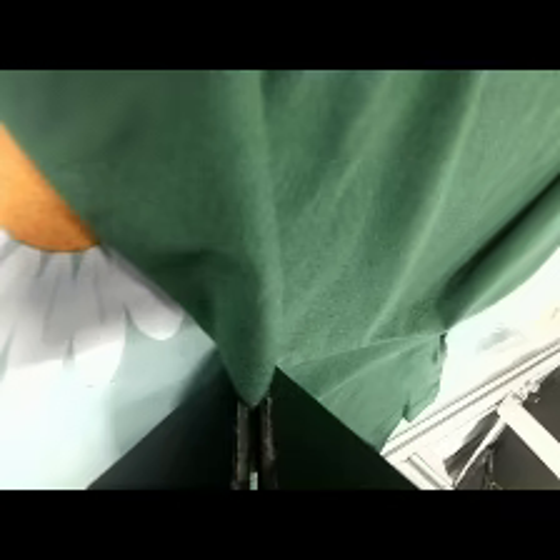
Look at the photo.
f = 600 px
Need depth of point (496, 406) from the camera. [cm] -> 54.4 centimeters.
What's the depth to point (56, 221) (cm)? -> 11.8 centimeters.
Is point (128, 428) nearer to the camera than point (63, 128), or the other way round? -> Point (63, 128).
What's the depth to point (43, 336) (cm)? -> 13.4 centimeters.
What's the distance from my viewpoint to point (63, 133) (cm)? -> 10.6 centimeters.
